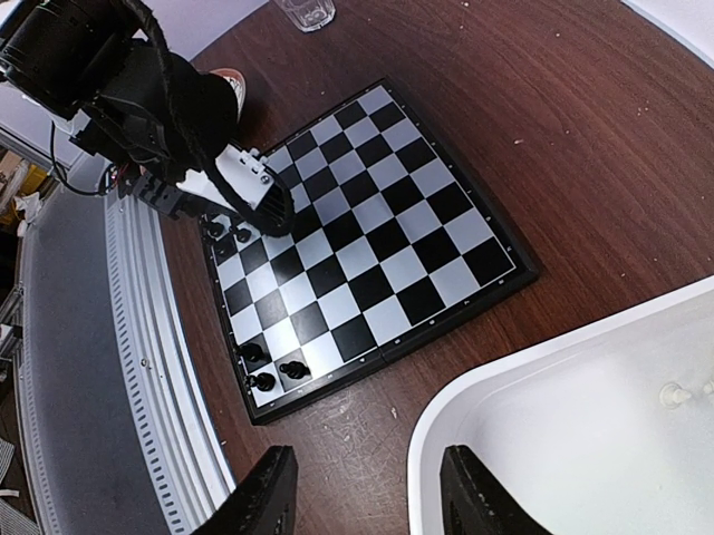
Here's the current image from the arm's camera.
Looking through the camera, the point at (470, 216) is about 12.1 inches away.
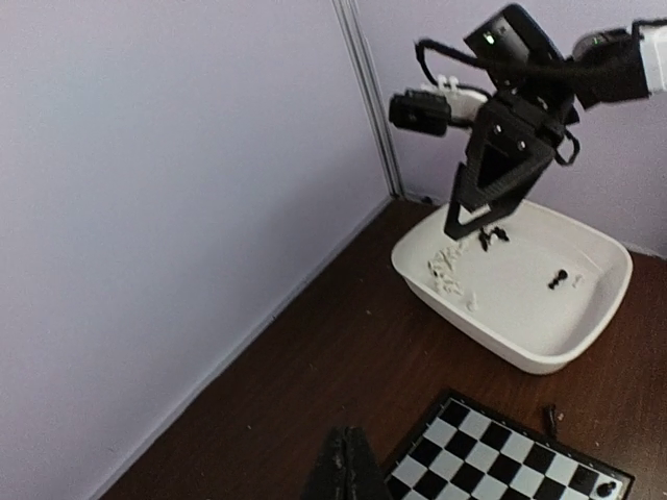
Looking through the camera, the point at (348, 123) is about 29.0 inches away.
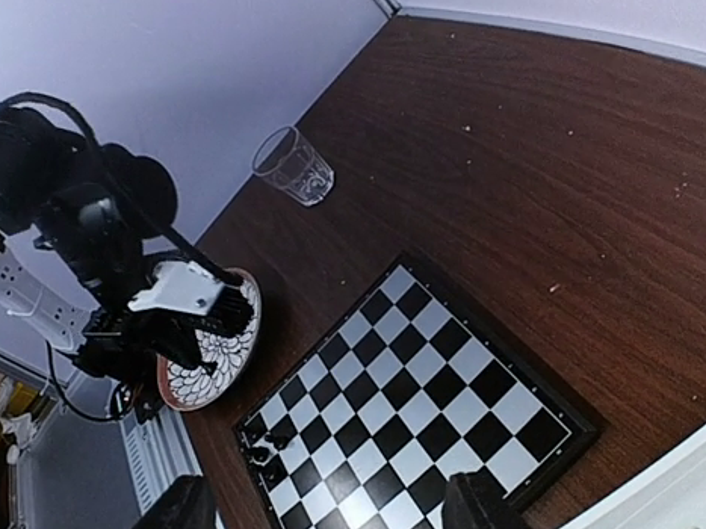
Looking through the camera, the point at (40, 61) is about 25.9 inches away.
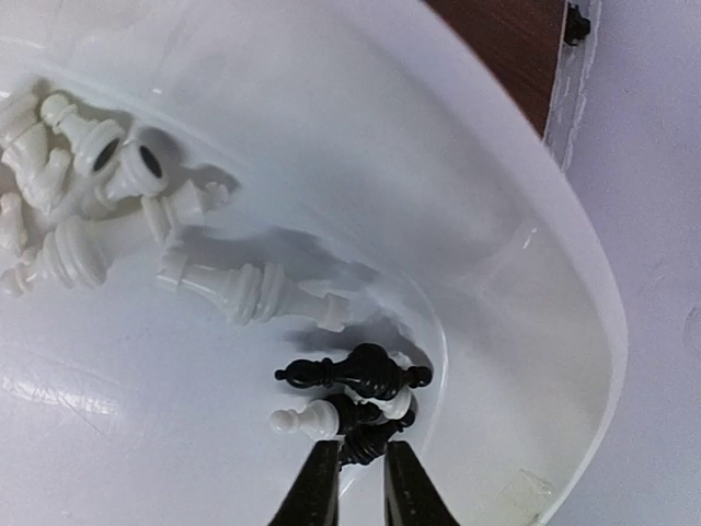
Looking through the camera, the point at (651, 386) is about 5.5 inches away.
